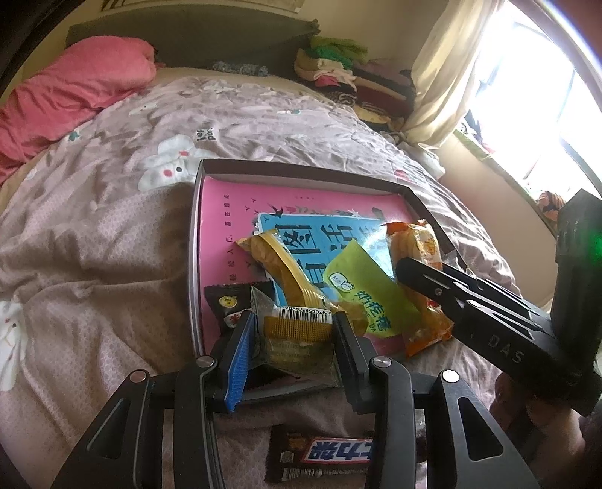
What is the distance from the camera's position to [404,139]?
1372 millimetres

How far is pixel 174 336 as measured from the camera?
130mm

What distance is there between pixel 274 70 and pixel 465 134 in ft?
5.26

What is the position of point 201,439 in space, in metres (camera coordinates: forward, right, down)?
(0.042, -0.024, 0.047)

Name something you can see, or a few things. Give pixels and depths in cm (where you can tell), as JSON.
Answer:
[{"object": "clear-wrapped pastry", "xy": [297, 339]}, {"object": "pink book", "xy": [241, 211], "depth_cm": 22.4}, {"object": "green sachet", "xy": [369, 297], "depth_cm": 15.0}, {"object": "chocolate bar", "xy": [324, 457]}]

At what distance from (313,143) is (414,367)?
0.44 m

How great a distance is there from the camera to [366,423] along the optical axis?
0.13m

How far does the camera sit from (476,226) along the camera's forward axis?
41.8cm

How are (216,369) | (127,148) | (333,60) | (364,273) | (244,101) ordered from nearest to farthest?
1. (216,369)
2. (364,273)
3. (127,148)
4. (244,101)
5. (333,60)

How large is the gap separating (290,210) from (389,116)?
70.64 inches

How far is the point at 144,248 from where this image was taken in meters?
0.15

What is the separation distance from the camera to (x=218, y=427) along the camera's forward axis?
9.7cm

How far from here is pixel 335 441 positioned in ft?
0.36

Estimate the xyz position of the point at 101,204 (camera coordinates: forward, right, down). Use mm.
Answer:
(165, -193, -52)

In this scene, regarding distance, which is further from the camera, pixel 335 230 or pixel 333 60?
pixel 333 60

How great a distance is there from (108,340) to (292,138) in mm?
439

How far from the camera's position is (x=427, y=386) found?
0.06 meters

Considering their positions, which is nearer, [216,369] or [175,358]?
[216,369]
